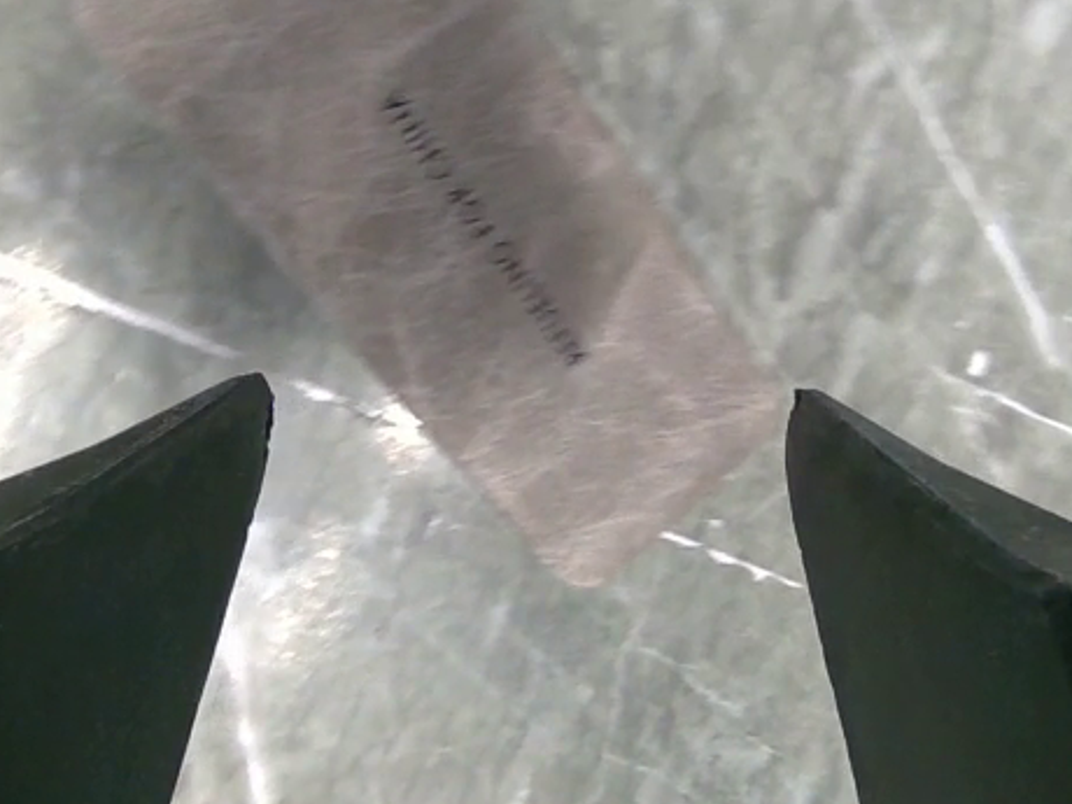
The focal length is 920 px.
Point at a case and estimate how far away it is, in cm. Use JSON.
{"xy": [448, 290], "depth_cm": 17.9}
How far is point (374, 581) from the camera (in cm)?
22.3
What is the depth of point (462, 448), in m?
0.19
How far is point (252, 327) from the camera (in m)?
0.20
